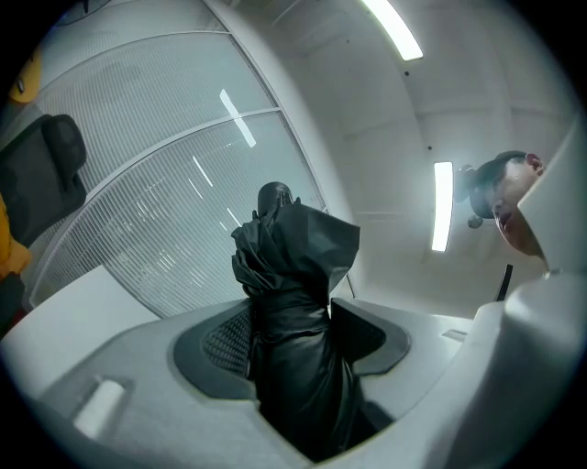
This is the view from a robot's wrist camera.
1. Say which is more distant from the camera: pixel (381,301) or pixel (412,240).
Pixel (381,301) is the farther one.
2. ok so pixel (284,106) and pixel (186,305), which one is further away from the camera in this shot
Pixel (284,106) is further away.
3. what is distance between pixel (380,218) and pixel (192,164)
My estimate is 246.0cm.
